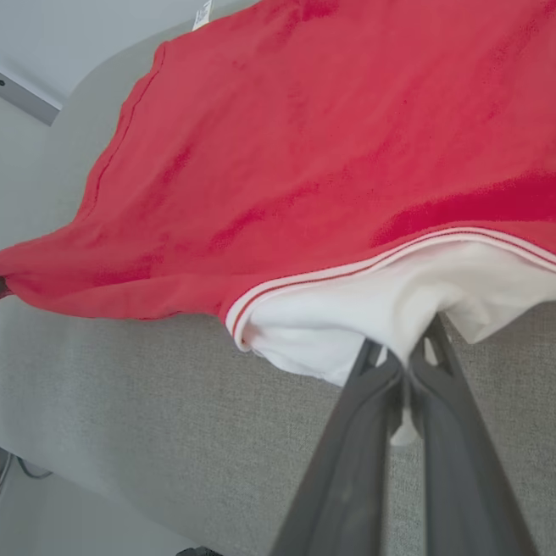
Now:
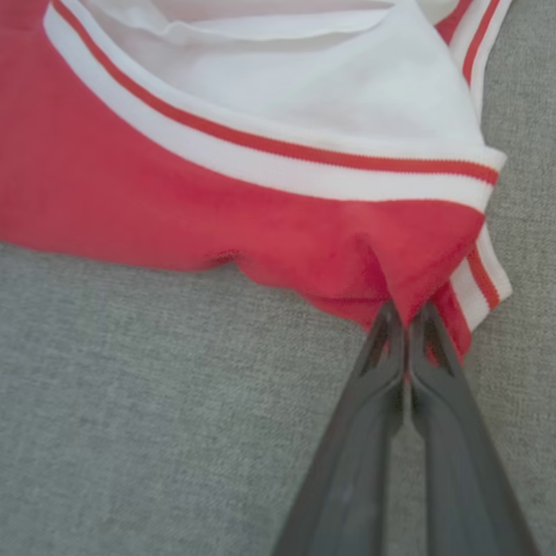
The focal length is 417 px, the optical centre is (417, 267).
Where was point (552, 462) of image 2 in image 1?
out of view
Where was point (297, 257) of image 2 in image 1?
[504, 191]
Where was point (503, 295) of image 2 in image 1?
out of view
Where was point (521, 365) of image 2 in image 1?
out of view
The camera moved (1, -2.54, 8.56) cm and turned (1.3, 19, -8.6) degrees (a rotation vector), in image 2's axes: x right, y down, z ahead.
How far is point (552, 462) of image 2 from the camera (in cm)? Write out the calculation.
In image 1: out of view, so can't triangulate
Estimated depth ≈ 9.7 cm
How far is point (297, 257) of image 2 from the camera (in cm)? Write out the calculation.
In image 1: (504, 191)
Lens distortion: small
Without the rotation = (504, 191) rotated by (-1.3, -19, 8.6) degrees = (374, 205)
Shift in x = 374 - 297 = 77 px
Pixels from centre = 374 - 417 = -43 px
Depth = (focal length · move right - pixels from centre · move ahead) / shift = (417 · 1 - (-43) · 8.56) / 77 = (417 - (-368.08)) / 77 = 785.08 / 77 = 10.2 cm
